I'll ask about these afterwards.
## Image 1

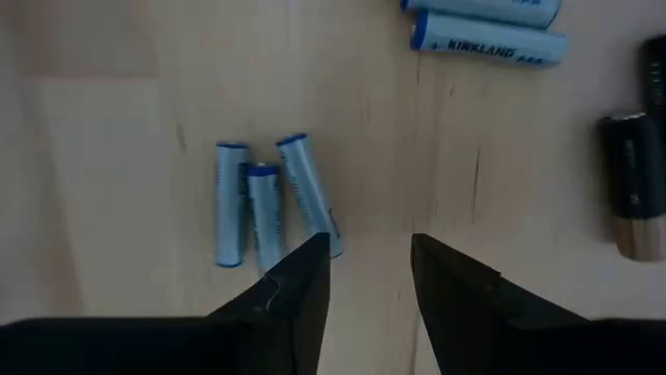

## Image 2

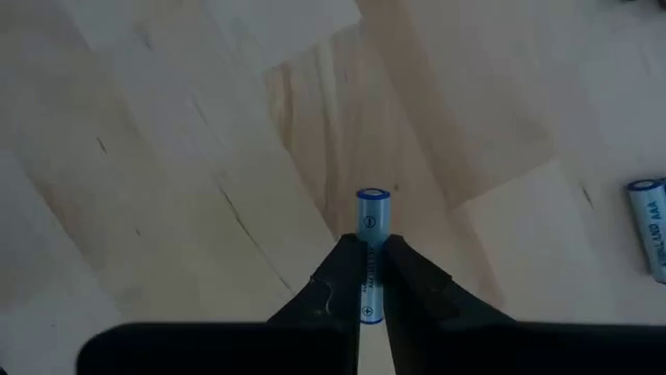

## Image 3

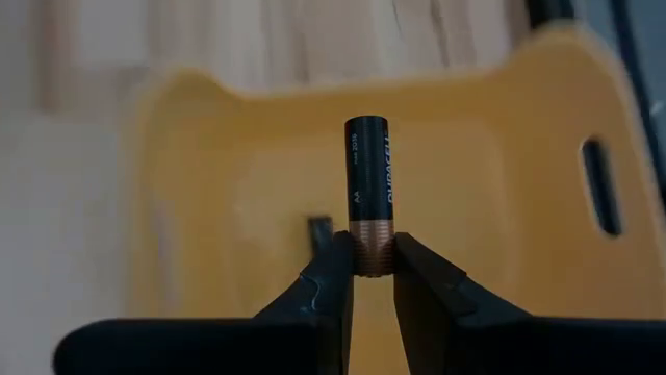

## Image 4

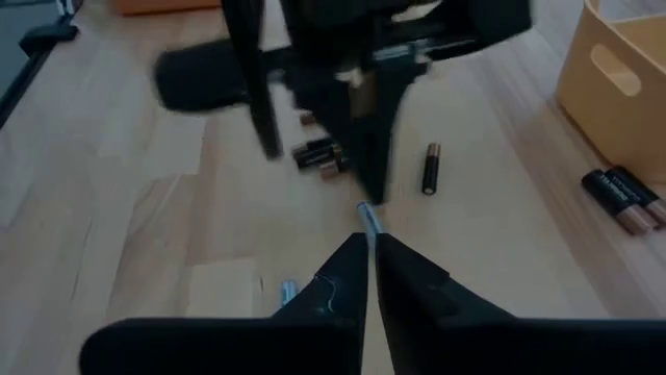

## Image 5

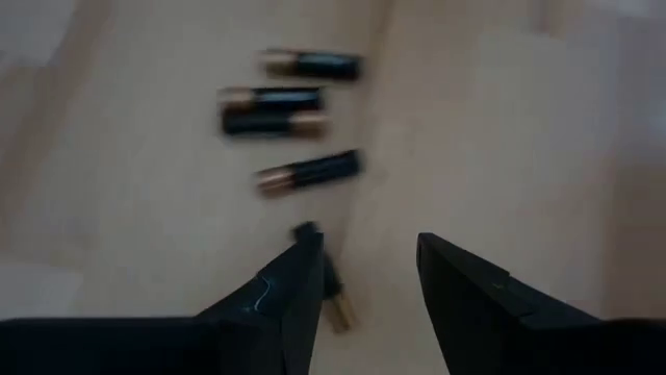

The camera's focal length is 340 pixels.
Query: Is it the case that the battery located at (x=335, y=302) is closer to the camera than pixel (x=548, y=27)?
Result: Yes.
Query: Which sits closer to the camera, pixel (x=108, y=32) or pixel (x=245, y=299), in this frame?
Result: Pixel (x=245, y=299).
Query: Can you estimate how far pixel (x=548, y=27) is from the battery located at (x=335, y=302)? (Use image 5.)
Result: Around 0.170 m.
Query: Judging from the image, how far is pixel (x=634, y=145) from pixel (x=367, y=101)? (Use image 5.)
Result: Around 0.128 m.
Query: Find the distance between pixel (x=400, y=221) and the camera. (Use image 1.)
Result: Around 0.121 m.
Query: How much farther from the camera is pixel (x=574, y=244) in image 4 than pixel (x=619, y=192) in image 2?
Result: 0.083 m.
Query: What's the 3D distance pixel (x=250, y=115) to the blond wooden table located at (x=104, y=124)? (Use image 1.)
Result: Around 0.051 m.
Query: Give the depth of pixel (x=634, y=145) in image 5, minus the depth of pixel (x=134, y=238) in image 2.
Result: 0.025 m.
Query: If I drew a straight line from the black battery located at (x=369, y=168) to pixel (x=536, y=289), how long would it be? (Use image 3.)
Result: Around 0.166 m.
